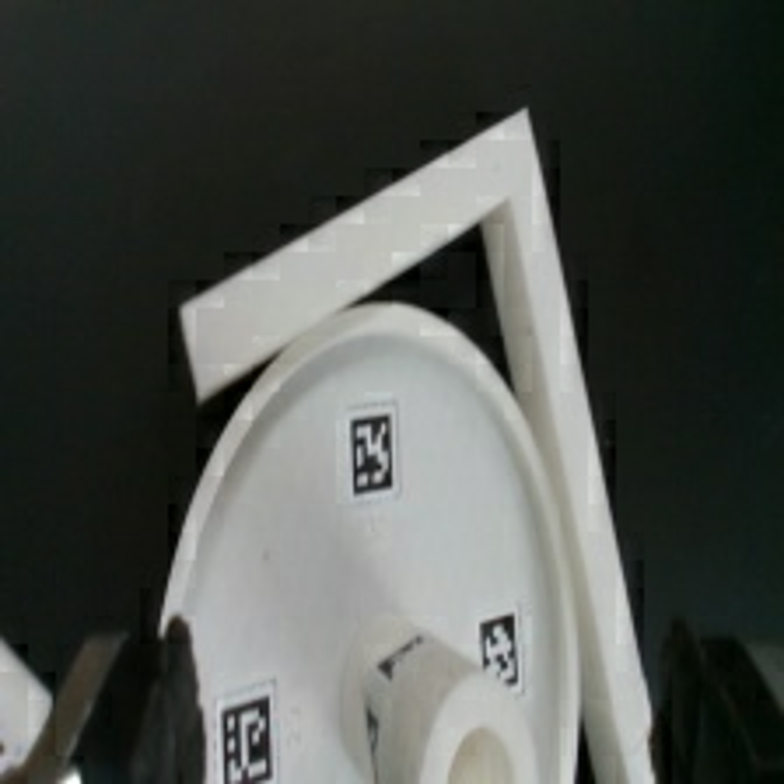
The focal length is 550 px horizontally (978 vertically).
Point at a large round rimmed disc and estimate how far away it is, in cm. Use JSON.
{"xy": [379, 463], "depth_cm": 26.0}
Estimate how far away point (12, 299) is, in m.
0.219
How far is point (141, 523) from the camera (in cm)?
23.0
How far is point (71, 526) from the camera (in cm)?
22.2
